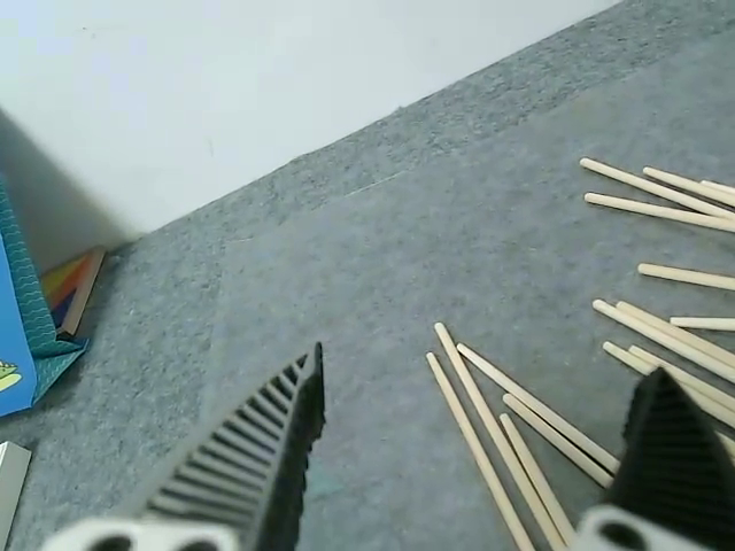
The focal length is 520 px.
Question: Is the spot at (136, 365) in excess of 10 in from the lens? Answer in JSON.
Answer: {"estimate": true}

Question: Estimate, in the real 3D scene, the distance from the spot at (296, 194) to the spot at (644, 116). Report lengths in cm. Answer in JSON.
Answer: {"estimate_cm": 28.0}

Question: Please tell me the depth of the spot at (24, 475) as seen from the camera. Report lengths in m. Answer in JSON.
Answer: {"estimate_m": 0.381}

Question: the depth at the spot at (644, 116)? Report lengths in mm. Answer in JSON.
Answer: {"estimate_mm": 345}

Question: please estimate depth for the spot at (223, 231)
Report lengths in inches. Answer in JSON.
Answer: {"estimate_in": 19.2}

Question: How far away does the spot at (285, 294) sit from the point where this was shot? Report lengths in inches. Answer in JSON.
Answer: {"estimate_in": 15.3}

